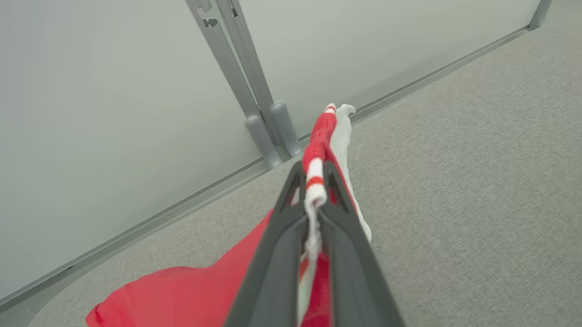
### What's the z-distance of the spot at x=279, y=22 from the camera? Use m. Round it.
0.53

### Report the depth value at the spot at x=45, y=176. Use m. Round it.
0.55

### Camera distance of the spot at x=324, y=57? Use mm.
633

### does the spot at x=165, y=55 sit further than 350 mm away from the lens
yes

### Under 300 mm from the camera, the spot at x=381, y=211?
no

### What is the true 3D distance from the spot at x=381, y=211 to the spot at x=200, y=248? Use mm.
241

